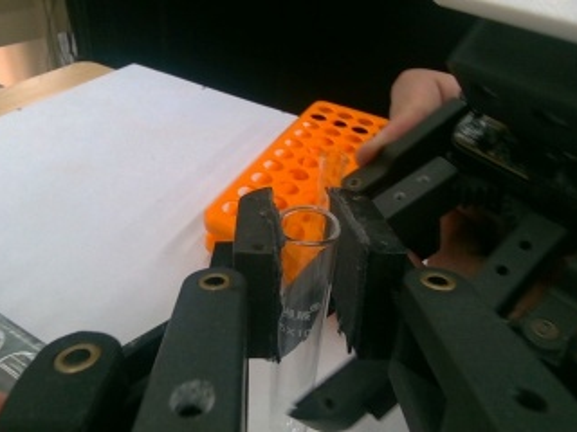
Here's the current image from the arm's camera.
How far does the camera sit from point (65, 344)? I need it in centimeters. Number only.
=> 5.9
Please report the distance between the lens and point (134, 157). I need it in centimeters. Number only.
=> 38.5
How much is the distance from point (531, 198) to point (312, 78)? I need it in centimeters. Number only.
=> 102.6
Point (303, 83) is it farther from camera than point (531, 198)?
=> Yes
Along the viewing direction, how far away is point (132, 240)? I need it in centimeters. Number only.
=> 30.0
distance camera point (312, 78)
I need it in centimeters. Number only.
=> 107.9
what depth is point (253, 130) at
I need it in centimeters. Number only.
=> 46.7
